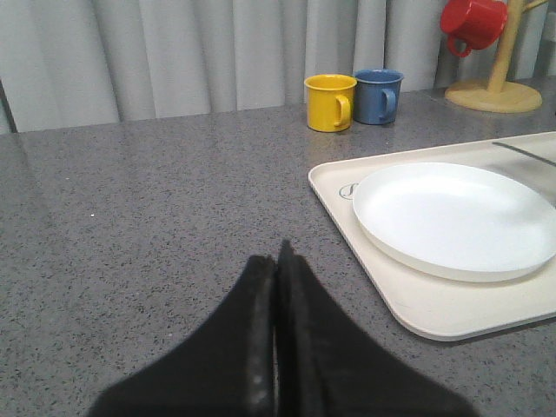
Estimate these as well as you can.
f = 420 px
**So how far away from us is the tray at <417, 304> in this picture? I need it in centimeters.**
around 32.8 centimeters

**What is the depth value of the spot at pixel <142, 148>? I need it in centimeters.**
around 60.6 centimeters

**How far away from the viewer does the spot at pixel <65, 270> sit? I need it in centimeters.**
around 37.7 centimeters

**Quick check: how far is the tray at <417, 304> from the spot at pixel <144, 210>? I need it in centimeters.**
around 29.0 centimeters

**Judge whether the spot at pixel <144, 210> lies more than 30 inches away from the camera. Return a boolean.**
false

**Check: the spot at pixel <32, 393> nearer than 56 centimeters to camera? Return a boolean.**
true

